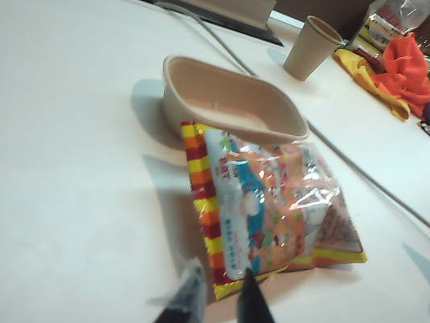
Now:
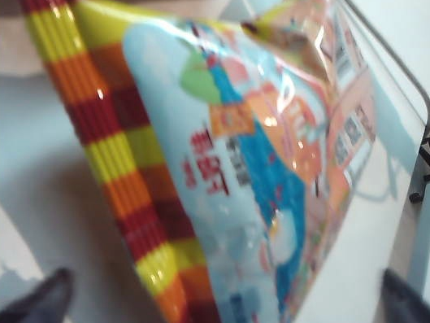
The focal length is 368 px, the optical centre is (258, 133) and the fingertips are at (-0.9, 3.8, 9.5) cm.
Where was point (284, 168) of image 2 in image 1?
[254, 177]
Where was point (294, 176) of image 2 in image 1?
[259, 181]
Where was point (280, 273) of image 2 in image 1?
[249, 219]
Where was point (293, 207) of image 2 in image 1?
[257, 192]
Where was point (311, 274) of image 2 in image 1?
[275, 244]
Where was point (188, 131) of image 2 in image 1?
[219, 157]
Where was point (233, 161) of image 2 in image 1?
[232, 168]
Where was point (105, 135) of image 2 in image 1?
[194, 158]
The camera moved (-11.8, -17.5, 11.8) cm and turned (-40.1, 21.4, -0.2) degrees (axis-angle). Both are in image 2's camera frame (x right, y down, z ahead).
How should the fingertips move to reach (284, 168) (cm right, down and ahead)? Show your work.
Match in image 1: (254, 177)
Lens distortion: small
Corrected for the turn = (254, 177) rotated by (40.1, -21.4, 0.2) degrees = (87, -122)
Disparity in y = -122 − 168 = -290 px
Pixels from centre = -122 − 133 = -255 px
Depth = (focal length × move down − pixels from centre × move ahead) / disparity = (368 × (-17.5) − (-255) × 11.8) / (-290) = (-6440 − (-3009)) / (-290) = -3431 / (-290) = 11.8 cm
Right of the camera = (x − centre x) × depth / focal length = (284 − 258) × 11.8 / 368 = 0.8 cm
Down from the camera = (y − centre y) × depth / focal length = (168 − 133) × 11.8 / 368 = 1.1 cm
From the fingertips = (right, down, depth) − fingertips = (0.8, 1.1, 11.8) − (-0.9, 3.8, 9.5) = (1.7, -2.7, 2.3) cm
Between the fingers? no
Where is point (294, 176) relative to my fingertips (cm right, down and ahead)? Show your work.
Match in image 1: (259, 181)
Lens distortion: small
Corrected for the turn = (259, 181) rotated by (40.1, -21.4, 0.2) degrees = (95, -115)
Disparity in y = -115 − 176 = -291 px
Pixels from centre = -115 − 133 = -248 px
Depth = (focal length × move down − pixels from centre × move ahead) / disparity = (368 × (-17.5) − (-248) × 11.8) / (-291) = (-6440 − (-2926.4)) / (-291) = -3513.6 / (-291) = 12.1 cm
Right of the camera = (x − centre x) × depth / focal length = (294 − 258) × 12.1 / 368 = 1.2 cm
Down from the camera = (y − centre y) × depth / focal length = (176 − 133) × 12.1 / 368 = 1.4 cm
From the fingertips = (right, down, depth) − fingertips = (1.2, 1.4, 12.1) − (-0.9, 3.8, 9.5) = (2.1, -2.4, 2.6) cm
Between the fingers? no
